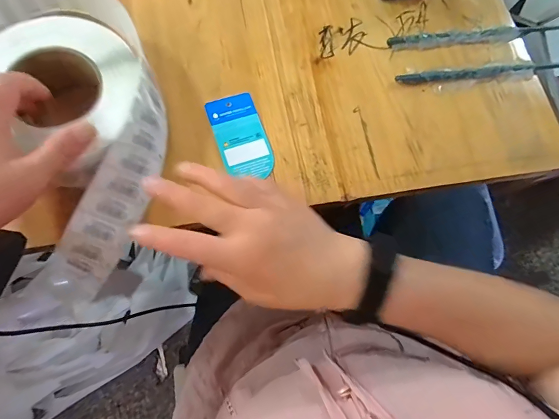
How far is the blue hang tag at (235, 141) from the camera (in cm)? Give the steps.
Edge pixels: (228, 96), (258, 178)
True size ≈ 8.5 cm
Apparent size = √((258 − 228)² + (178 − 96)²) = 87 px
Focal length ≈ 380 px
Depth = focal length × true size ÷ apparent size = 380 × 8.5 ÷ 87 = 37.1 cm
